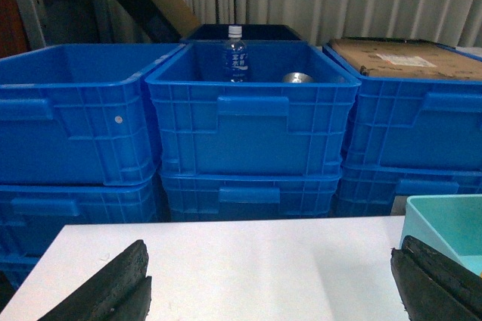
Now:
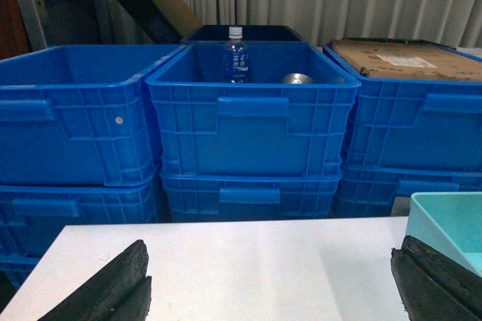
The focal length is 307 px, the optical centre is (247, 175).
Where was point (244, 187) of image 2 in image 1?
[244, 186]
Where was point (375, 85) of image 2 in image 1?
[375, 85]
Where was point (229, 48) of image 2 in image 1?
[229, 47]
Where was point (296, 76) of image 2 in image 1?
[296, 75]
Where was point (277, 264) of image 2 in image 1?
[277, 263]
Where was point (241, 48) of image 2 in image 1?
[240, 47]
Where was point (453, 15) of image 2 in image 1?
[452, 14]
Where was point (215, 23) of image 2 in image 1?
[214, 22]
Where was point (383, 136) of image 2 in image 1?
[383, 135]
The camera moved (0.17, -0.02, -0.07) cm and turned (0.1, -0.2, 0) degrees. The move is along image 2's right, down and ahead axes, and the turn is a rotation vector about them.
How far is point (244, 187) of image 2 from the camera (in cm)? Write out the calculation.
Same point in image 1: (244, 186)
Lens distortion: small
Corrected for the turn = (244, 186) rotated by (-0.1, 0.2, 0) degrees = (245, 187)
Shift in x = 245 − 244 = 1 px, too small to triangulate
Depth ≈ 52.6 cm
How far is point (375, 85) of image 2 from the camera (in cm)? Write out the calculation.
Same point in image 1: (375, 85)
Lens distortion: small
Corrected for the turn = (375, 85) rotated by (-0.1, 0.2, 0) degrees = (376, 85)
Shift in x = 376 − 375 = 1 px, too small to triangulate
Depth ≈ 48.0 cm
